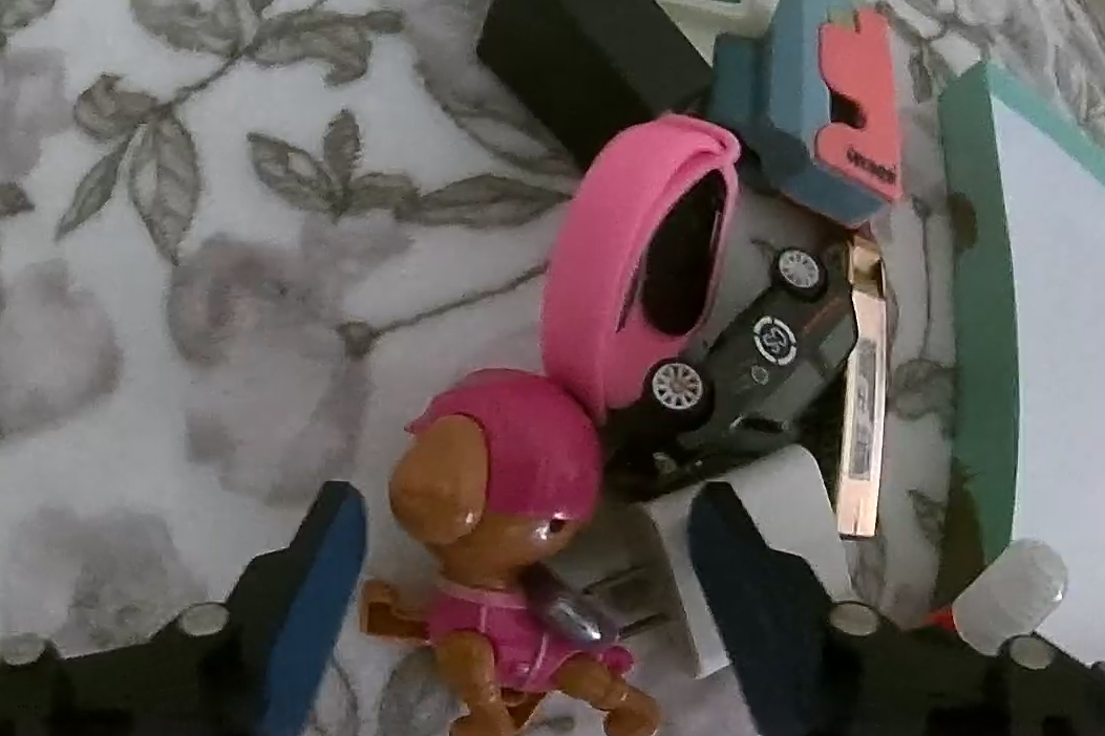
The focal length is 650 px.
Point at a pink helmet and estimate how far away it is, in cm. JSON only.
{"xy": [545, 449], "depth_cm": 11.2}
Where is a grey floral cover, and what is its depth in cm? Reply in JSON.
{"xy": [113, 178], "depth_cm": 13.6}
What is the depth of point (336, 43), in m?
0.158
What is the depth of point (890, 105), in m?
0.144
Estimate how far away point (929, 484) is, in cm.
16.5
